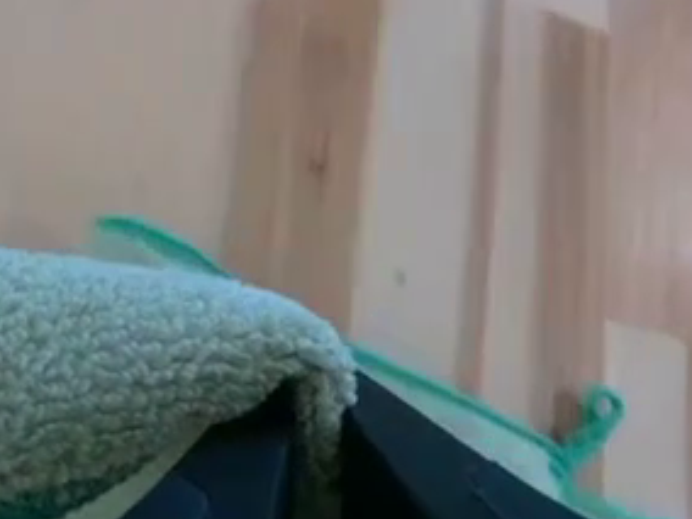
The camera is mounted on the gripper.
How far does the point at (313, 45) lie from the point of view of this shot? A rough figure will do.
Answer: 23 cm
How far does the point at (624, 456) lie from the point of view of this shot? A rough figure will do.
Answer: 25 cm
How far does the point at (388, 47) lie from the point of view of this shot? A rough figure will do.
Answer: 24 cm
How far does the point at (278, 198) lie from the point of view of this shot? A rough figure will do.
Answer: 21 cm
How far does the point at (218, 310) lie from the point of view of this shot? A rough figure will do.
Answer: 9 cm
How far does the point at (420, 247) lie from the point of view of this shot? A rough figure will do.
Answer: 23 cm
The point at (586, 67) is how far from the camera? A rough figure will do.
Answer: 28 cm
